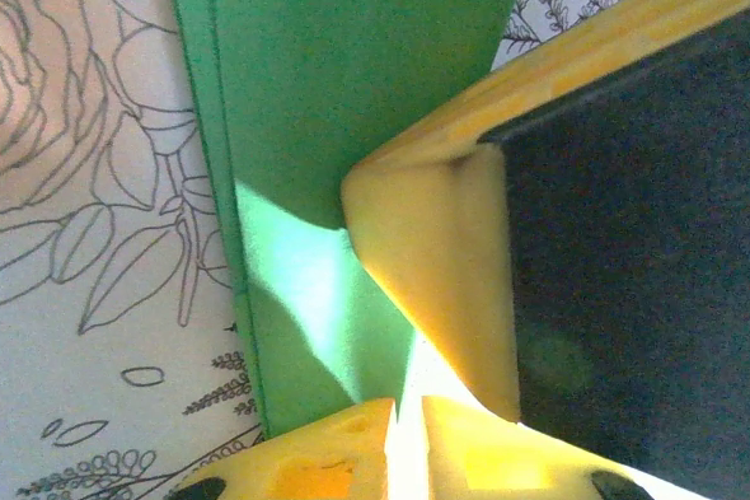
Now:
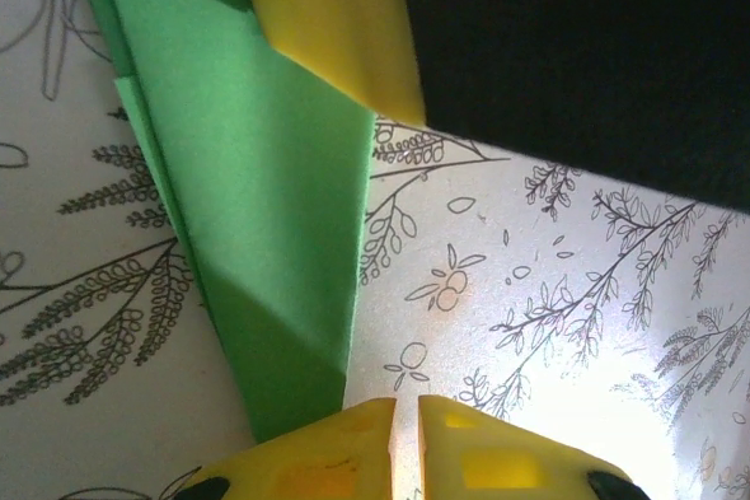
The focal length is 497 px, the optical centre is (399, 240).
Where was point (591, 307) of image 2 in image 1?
hidden
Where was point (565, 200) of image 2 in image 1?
hidden
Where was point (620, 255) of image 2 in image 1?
hidden
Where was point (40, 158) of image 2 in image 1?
[172, 373]
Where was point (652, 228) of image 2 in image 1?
hidden
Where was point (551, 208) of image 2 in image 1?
hidden
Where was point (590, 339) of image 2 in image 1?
hidden
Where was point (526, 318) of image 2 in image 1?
hidden
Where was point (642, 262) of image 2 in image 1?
hidden
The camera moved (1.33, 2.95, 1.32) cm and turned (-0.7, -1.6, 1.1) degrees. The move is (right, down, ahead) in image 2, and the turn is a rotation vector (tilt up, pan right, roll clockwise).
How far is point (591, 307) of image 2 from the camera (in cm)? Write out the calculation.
In image 1: hidden, so can't triangulate
Estimated depth ≈ 12.5 cm
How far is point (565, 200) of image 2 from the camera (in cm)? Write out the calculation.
In image 1: hidden, so can't triangulate
Estimated depth ≈ 11.2 cm
